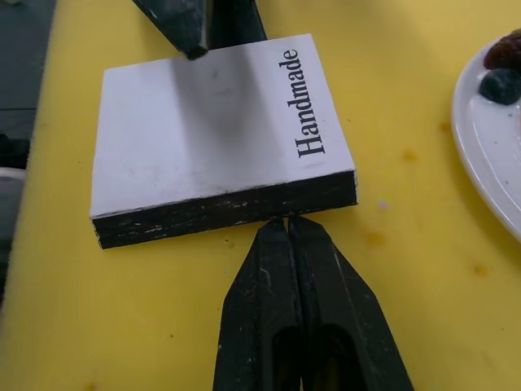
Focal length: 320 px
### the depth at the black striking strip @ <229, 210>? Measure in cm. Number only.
10.0

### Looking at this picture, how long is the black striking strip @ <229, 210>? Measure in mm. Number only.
83

